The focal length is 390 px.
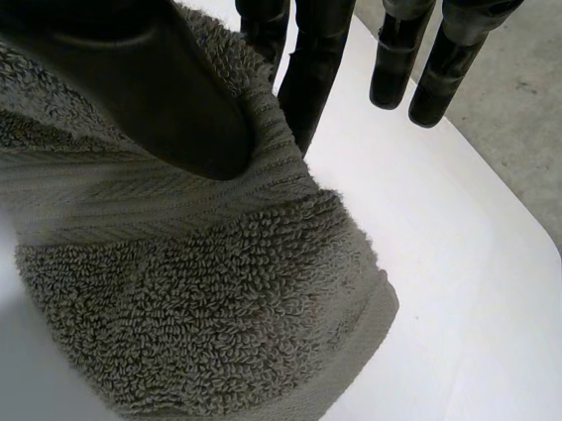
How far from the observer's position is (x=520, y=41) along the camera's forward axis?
550mm

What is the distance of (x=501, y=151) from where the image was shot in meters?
0.616

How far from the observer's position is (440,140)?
546mm

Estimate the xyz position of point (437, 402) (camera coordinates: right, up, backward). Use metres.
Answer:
(0.102, -0.126, -0.256)

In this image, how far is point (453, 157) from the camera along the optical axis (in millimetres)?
539

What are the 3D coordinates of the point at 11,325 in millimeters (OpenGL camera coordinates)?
(-102, -44, -145)

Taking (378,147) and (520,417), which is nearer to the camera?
(520,417)

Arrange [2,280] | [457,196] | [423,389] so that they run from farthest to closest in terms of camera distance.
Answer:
[457,196] → [423,389] → [2,280]

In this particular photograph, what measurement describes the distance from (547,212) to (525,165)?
8.2 centimetres

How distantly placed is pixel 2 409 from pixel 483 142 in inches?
26.35

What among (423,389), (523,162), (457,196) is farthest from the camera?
(523,162)

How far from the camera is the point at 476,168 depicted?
0.572 meters

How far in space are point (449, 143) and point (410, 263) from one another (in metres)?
0.316

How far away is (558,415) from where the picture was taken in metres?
0.353

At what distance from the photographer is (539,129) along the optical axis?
0.578m

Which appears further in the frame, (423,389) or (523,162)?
(523,162)

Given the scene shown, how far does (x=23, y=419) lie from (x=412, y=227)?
307mm

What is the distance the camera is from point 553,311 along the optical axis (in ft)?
1.538

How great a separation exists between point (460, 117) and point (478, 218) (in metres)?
0.233

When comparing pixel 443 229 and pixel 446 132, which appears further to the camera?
pixel 446 132

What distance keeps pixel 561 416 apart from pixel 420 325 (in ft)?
0.639

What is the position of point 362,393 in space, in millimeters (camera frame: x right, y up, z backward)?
(46, -103, -220)

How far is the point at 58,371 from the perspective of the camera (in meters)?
0.144
